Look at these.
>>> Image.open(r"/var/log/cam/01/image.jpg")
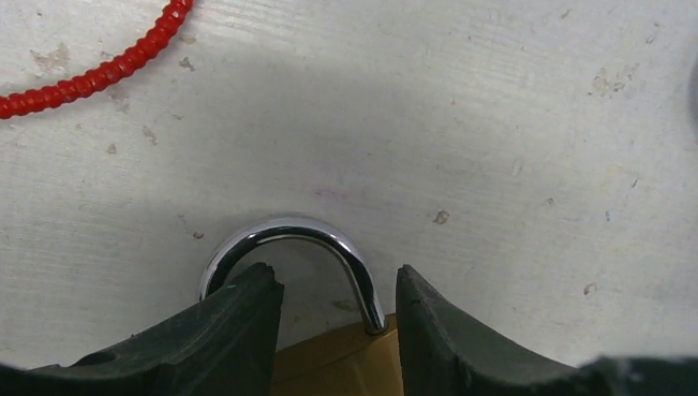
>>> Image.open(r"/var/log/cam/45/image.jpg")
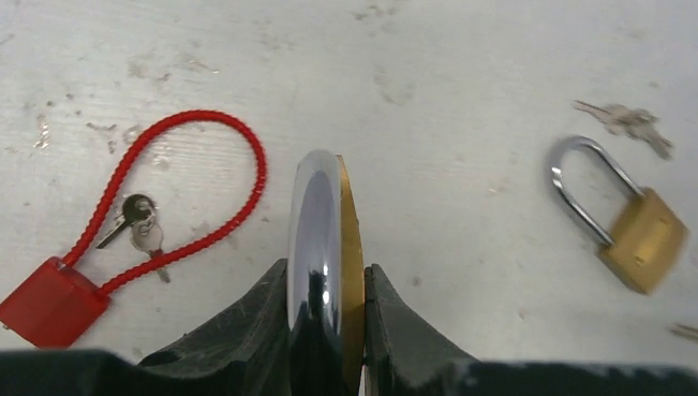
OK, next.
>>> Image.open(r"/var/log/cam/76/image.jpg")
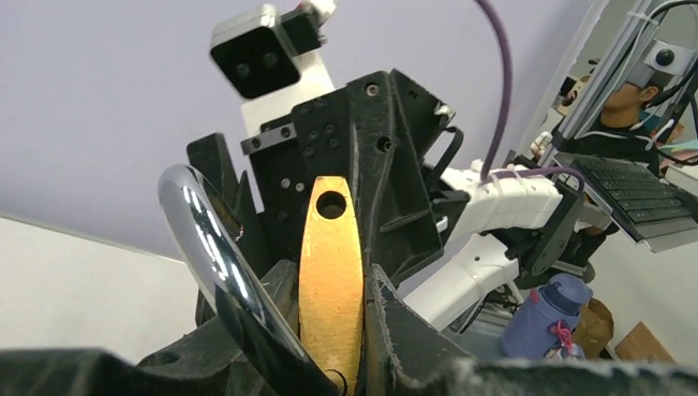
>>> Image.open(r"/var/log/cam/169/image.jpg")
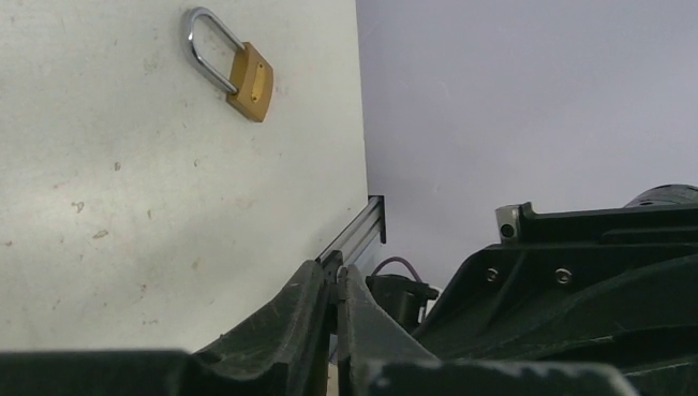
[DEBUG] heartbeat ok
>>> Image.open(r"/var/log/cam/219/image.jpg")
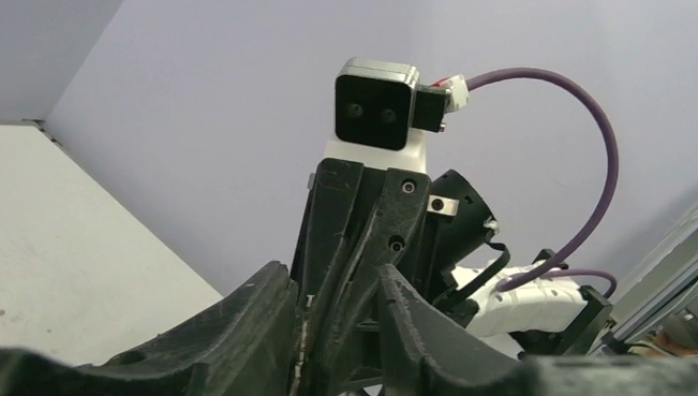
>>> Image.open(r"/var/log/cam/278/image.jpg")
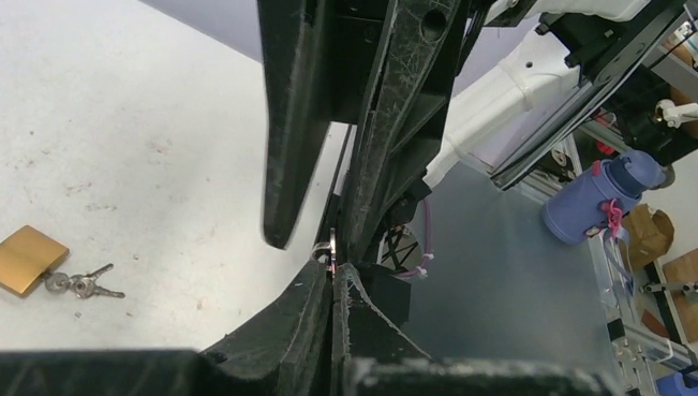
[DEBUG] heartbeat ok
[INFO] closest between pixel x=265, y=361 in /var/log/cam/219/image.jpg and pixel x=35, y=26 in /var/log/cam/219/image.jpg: Pixel x=265, y=361 in /var/log/cam/219/image.jpg
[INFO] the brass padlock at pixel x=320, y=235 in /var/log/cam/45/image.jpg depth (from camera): 4 inches
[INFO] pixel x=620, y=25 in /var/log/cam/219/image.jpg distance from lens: 31 inches
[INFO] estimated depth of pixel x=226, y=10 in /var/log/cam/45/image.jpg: 9 inches
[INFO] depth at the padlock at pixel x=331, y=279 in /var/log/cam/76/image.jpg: 5 inches
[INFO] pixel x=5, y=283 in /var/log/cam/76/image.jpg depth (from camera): 24 inches
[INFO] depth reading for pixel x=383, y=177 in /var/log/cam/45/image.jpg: 10 inches
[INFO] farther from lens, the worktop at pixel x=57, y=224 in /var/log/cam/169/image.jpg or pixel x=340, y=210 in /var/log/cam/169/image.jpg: Pixel x=340, y=210 in /var/log/cam/169/image.jpg
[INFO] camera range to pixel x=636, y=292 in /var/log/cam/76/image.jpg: 99 inches
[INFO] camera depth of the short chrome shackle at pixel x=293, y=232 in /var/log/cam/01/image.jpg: 6 inches
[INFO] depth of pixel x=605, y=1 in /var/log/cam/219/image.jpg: 31 inches
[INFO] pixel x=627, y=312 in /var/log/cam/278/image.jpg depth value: 31 inches
